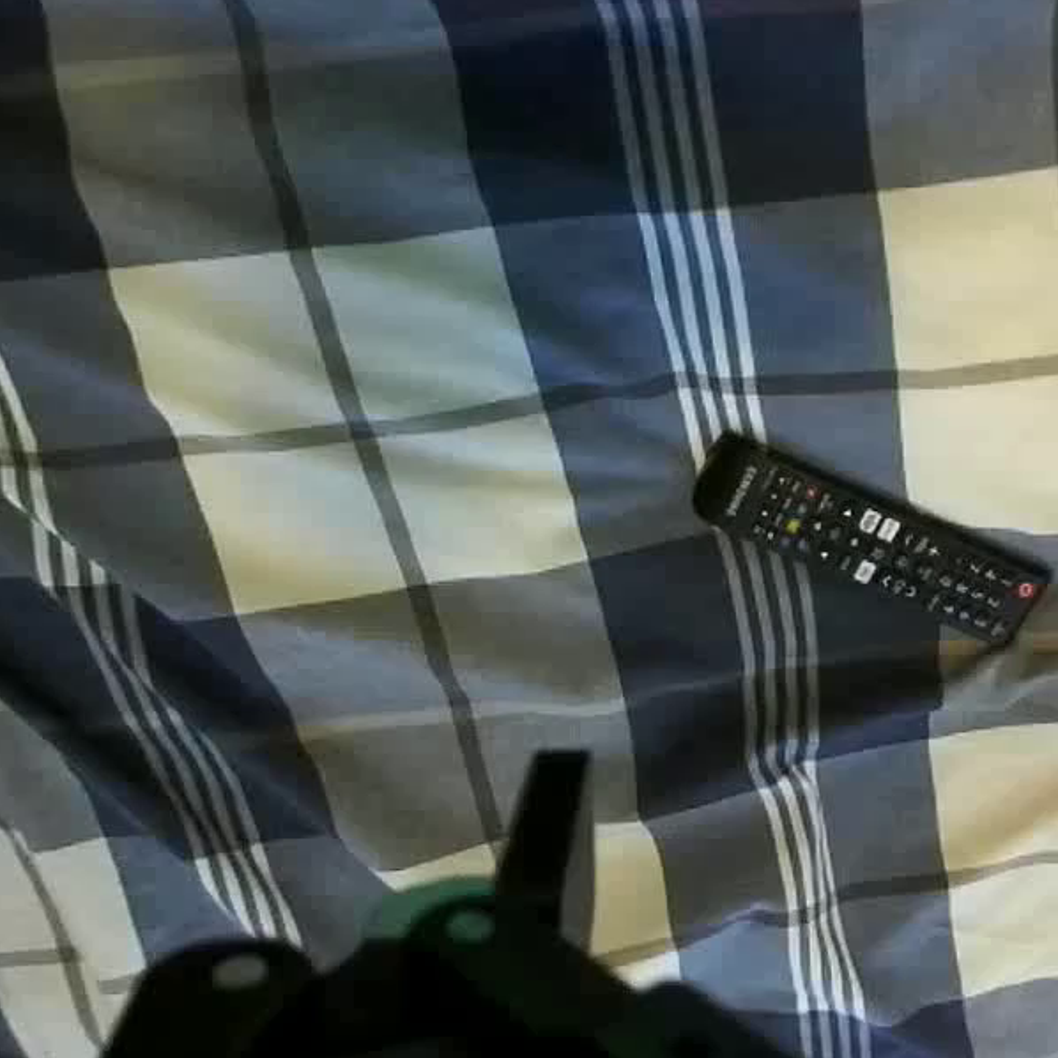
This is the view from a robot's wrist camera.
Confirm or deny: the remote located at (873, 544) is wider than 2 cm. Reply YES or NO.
YES
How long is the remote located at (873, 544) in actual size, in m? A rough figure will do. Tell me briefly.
The physical length of the remote located at (873, 544) comes to roughly 0.17 m.
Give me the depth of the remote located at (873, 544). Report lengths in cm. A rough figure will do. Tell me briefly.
The distance from the camera to the remote located at (873, 544) is 60 cm.
